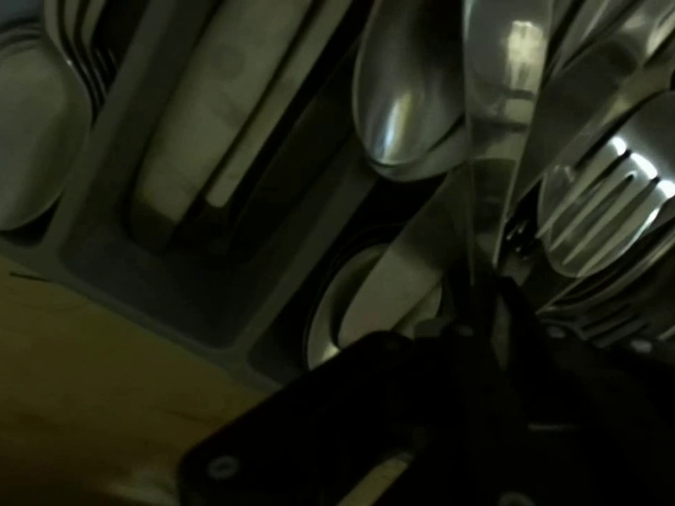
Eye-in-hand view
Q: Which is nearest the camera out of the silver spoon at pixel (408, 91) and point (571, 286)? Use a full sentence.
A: Of the silver spoon at pixel (408, 91) and point (571, 286), nearest the camera position is the silver spoon at pixel (408, 91).
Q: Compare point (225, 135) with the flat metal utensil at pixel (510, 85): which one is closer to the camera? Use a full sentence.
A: Between point (225, 135) and the flat metal utensil at pixel (510, 85), the lens is nearest to the flat metal utensil at pixel (510, 85).
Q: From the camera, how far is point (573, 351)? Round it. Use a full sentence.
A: Looking through the camera, point (573, 351) is about 11 cm away.
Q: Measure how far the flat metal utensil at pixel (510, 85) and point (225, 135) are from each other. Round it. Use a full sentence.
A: A straight line from the flat metal utensil at pixel (510, 85) to point (225, 135) would be 9 cm long.
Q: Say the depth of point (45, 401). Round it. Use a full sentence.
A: The camera depth at point (45, 401) is 26 cm.
